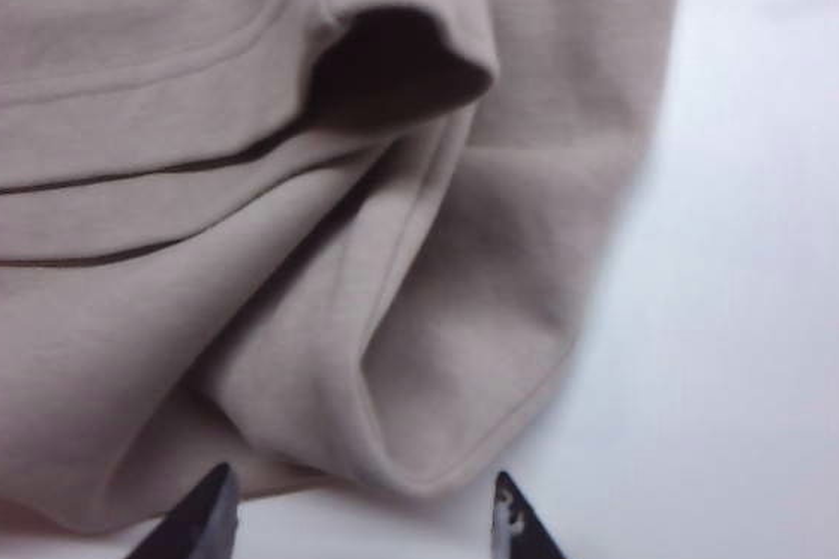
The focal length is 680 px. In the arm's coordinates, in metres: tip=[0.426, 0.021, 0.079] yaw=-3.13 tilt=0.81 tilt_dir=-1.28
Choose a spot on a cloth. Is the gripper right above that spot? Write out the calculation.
Cloth: pixel (294, 131)
Where the gripper would land: (386, 474)
Error right in the image ≈ -0.018 m
Error up in the image ≈ 0.056 m
Image right, in the arm's axes = (cos(yaw), sin(yaw)) = (cos(-3.13), sin(-3.13)) = (-1.000, -0.012)
Image up, in the arm's axes = (-sin(yaw), cos(yaw)) = (0.012, -1.000)
Move = error right × image right + error up × image up = -0.018 × (-1.000, -0.012) + 0.056 × (0.012, -1.000) = (0.019, -0.056) m
New position = tip + move = (0.426, 0.021) + (0.019, -0.056) = (0.445, -0.035) m
Length of the move = √(0.019² + (-0.056)²) = 0.059 m
Lined up (within 0.02 m)? 0.059 ≥ 0.02, so no
